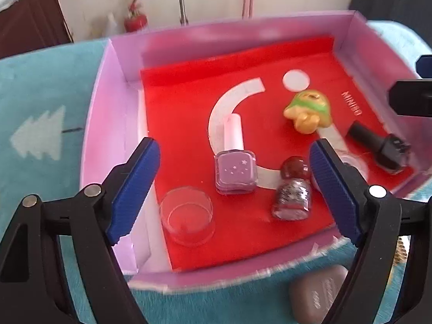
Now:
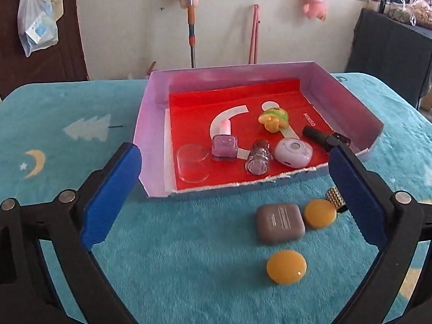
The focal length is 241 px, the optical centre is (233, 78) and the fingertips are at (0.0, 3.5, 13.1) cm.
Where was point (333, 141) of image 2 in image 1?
[392, 153]
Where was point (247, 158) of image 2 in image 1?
[274, 194]
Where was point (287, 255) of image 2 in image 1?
out of view
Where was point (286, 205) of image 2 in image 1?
[332, 272]
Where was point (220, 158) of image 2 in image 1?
[230, 191]
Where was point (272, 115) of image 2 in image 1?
[307, 110]
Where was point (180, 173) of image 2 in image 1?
[171, 229]
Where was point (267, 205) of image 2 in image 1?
[307, 276]
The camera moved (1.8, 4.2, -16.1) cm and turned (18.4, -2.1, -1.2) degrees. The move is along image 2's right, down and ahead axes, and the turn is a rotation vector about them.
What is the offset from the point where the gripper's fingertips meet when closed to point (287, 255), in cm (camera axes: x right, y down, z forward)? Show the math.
In image 1: out of view, so can't triangulate
Estimated depth: about 17.4 cm
Right of the camera: about 5.0 cm
Down from the camera: about 16.4 cm
Offset = (right, down, depth) - fingertips = (5.0, 16.4, 17.4) - (0.0, 3.5, 13.1) = (5.0, 12.9, 4.3) cm
Between the fingers? no
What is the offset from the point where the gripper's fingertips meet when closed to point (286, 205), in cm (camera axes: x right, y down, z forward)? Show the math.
In image 1: (332, 272)
Lens distortion: too large to triangulate
Estimated depth: about 22.8 cm
Right of the camera: about 5.7 cm
Down from the camera: about 13.6 cm
Offset = (right, down, depth) - fingertips = (5.7, 13.6, 22.8) - (0.0, 3.5, 13.1) = (5.7, 10.1, 9.7) cm
Between the fingers? no
